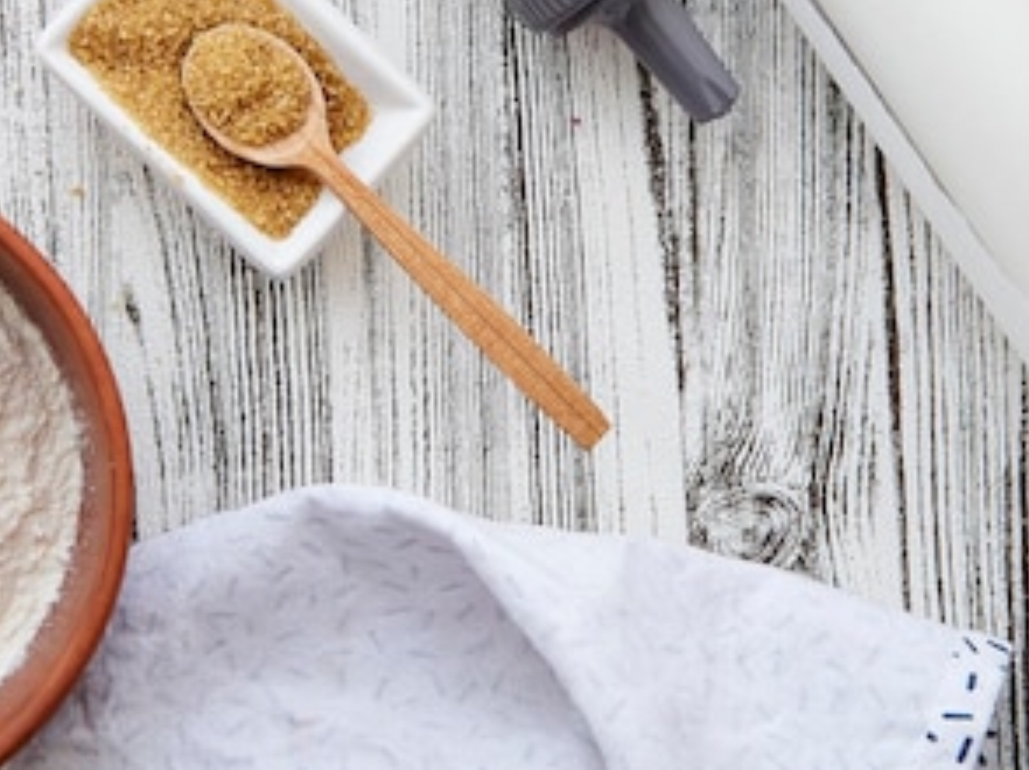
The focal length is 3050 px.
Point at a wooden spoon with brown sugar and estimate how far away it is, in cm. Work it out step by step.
Position in the image: (295, 134)
Edge pixels: (197, 36), (600, 439)
Span in the image = √((600 − 197)² + (439 − 36)²) = 570 px
Actual span ≈ 14.3 cm
Depth = focal length × actual span ÷ span in the image = 3050 × 14.3 ÷ 570 = 76.5 cm
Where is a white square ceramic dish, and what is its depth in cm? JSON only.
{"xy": [309, 12], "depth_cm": 77.7}
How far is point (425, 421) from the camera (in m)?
0.804
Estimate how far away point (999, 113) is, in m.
0.762
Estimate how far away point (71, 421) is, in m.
0.763
